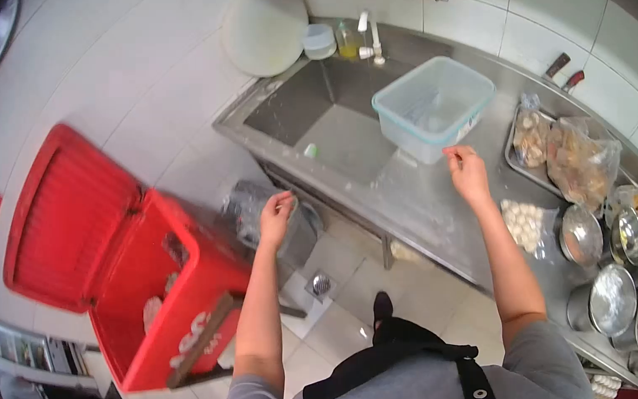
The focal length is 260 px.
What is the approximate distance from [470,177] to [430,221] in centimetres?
23.7

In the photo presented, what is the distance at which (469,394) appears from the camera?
15.1cm

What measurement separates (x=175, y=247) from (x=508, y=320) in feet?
3.639

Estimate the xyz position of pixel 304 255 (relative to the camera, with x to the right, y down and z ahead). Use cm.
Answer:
(-8.8, 31.9, 146.0)

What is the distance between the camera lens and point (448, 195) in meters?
0.632

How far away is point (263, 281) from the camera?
0.444 meters

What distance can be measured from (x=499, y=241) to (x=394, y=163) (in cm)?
41.2

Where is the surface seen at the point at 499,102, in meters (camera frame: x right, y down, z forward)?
(0.768, -0.434, 0.856)

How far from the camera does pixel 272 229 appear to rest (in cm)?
50.9

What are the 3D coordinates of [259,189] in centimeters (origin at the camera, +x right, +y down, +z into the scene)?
(-31.4, -5.1, 132.5)

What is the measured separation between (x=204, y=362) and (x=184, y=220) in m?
0.502

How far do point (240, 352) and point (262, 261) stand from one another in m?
0.180

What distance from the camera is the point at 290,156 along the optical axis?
0.818 meters

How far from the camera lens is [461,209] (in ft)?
1.978

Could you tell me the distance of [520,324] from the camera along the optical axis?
0.818 feet

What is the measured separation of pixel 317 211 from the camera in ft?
4.788

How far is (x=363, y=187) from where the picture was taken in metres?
0.696
